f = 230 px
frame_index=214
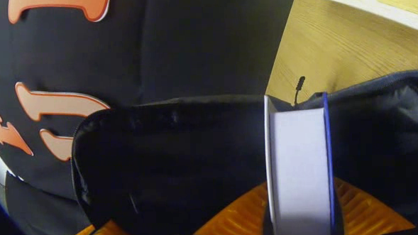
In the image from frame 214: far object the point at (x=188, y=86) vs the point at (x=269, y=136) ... the point at (x=188, y=86)
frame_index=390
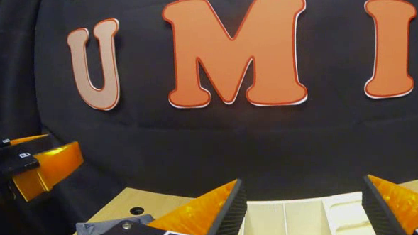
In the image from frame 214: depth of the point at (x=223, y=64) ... 51.3 cm
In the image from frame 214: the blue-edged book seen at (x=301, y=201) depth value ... 10.8 cm
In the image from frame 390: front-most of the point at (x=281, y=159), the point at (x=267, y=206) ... the point at (x=267, y=206)
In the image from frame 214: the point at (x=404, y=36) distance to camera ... 17.0 cm
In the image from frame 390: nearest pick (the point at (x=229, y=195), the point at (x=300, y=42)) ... the point at (x=229, y=195)
